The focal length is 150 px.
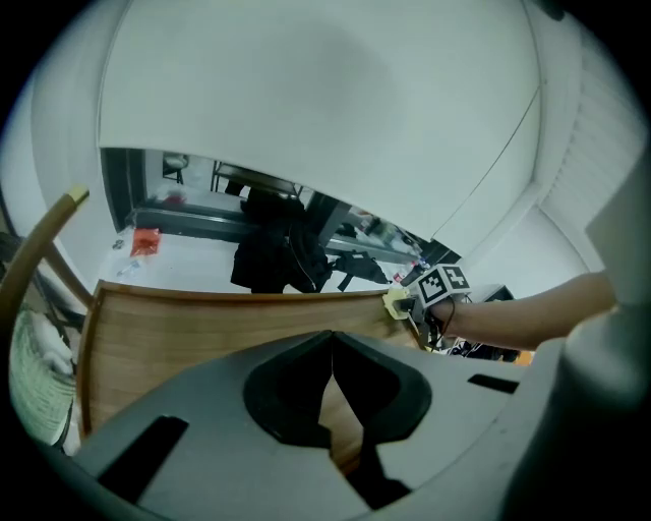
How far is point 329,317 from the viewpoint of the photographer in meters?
0.28

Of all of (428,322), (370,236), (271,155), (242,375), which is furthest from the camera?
(370,236)

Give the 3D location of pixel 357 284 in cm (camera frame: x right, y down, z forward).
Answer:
(17.3, 15.5, 87.4)

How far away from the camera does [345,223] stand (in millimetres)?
1185

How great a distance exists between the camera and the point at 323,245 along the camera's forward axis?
77.8 centimetres

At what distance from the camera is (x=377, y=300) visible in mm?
378

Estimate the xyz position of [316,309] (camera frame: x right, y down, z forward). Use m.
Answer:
(-0.020, 0.096, 0.275)

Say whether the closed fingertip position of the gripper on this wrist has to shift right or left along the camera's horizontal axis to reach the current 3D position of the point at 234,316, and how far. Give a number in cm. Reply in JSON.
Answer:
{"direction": "left", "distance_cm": 14.4}

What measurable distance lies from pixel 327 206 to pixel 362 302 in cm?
48.9

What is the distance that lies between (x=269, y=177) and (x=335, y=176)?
39.57 inches

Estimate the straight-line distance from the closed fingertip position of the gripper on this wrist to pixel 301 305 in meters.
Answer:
0.17

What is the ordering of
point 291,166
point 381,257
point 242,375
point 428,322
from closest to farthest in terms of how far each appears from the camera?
point 242,375, point 428,322, point 291,166, point 381,257

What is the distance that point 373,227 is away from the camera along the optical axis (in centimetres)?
144.8

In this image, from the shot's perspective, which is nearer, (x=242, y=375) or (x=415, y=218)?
(x=242, y=375)

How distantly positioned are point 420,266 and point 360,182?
0.85 meters

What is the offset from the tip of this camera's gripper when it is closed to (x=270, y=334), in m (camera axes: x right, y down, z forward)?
(-0.094, 0.061, 0.099)

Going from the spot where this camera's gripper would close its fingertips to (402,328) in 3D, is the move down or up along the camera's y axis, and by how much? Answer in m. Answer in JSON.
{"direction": "down", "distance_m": 0.130}

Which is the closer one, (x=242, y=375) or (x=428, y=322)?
(x=242, y=375)

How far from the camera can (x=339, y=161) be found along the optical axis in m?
0.44

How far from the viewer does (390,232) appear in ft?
5.00

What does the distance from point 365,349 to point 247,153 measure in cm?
48.6

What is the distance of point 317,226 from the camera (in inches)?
28.83

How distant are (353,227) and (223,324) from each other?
131.0 cm

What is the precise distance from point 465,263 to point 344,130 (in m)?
2.77

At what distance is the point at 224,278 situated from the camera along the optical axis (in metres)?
0.49

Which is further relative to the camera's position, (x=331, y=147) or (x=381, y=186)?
(x=381, y=186)

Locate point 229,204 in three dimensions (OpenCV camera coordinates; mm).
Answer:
(-565, -310, 771)
